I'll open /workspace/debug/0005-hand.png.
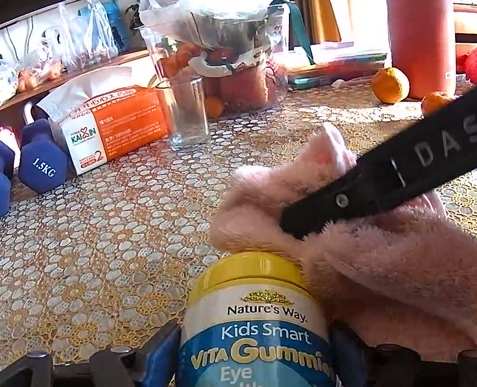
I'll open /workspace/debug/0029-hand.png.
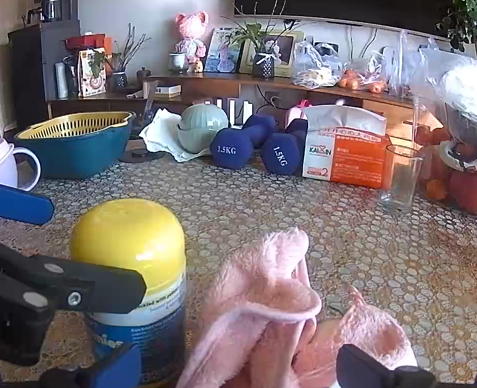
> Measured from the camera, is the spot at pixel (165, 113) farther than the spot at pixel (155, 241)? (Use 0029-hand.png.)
Yes.
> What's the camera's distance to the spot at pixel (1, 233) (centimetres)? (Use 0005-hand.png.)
34.5 cm.
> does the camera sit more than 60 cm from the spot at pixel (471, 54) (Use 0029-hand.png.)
Yes.
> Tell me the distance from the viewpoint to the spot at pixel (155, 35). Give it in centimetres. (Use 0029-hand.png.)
221.0 cm.
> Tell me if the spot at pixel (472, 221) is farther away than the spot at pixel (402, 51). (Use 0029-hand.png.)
No.
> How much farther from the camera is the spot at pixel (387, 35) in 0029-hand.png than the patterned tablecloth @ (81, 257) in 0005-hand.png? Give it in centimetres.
140.5 cm.
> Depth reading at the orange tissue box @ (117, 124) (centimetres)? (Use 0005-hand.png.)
43.4 cm.
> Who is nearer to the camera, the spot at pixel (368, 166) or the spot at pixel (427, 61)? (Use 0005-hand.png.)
The spot at pixel (368, 166).
